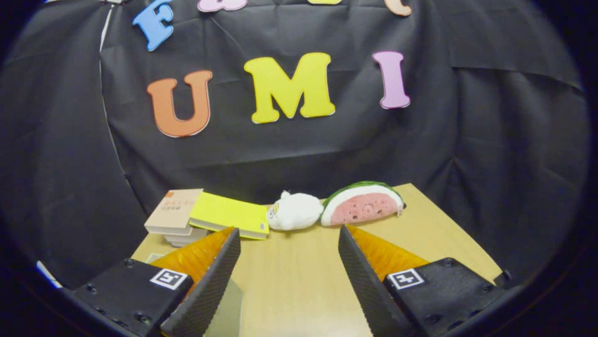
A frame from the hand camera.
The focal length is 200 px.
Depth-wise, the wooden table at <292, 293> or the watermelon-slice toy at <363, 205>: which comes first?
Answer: the wooden table
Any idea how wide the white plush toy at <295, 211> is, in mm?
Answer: 172 mm
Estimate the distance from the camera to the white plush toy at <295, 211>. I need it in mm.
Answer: 596 mm
